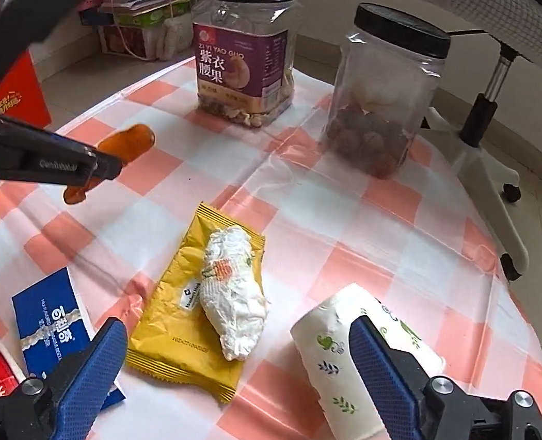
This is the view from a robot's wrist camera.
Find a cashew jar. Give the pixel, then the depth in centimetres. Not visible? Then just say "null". (245, 51), 27.8 centimetres
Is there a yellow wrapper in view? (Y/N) Y.
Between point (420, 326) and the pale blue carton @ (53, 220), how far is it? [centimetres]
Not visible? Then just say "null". null
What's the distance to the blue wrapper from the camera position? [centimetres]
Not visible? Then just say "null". 17.4 centimetres.
